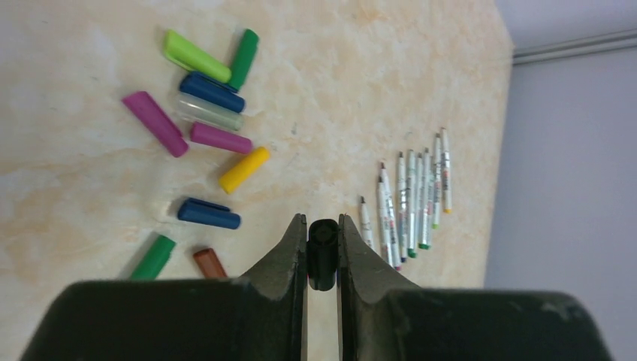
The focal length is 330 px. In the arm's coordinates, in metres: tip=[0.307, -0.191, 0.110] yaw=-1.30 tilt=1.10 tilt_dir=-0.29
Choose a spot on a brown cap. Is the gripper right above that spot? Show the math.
Brown cap: at (206, 259)
Going straight down, the gripper lands at: (224, 208)
Error right in the image ≈ -0.012 m
Error up in the image ≈ -0.031 m
Image right, in the arm's axes = (cos(yaw), sin(yaw)) = (cos(-1.30), sin(-1.30)) = (0.267, -0.964)
Image up, in the arm's axes = (-sin(yaw), cos(yaw)) = (0.964, 0.267)
Move = error right × image right + error up × image up = -0.012 × (0.267, -0.964) + (-0.031) × (0.964, 0.267) = (-0.033, 0.003) m
Target = tip + move = (0.307, -0.191) + (-0.033, 0.003) = (0.274, -0.188) m
Distance to move = √((-0.033)² + 0.003²) = 0.033 m
Lined up (within 0.02 m)? 0.033 ≥ 0.02, so no
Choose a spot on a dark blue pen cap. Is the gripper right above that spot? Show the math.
Dark blue pen cap: at (202, 212)
Going straight down, the gripper lands at: (224, 208)
Error right in the image ≈ -0.016 m
Error up in the image ≈ -0.001 m
Image right, in the arm's axes = (cos(yaw), sin(yaw)) = (cos(-1.30), sin(-1.30)) = (0.267, -0.964)
Image up, in the arm's axes = (-sin(yaw), cos(yaw)) = (0.964, 0.267)
Move = error right × image right + error up × image up = -0.016 × (0.267, -0.964) + (-0.001) × (0.964, 0.267) = (-0.005, 0.015) m
Target = tip + move = (0.307, -0.191) + (-0.005, 0.015) = (0.302, -0.176) m
Distance to move = √((-0.005)² + 0.015²) = 0.016 m
Lined up (within 0.02 m)? 0.016 < 0.02, so yes
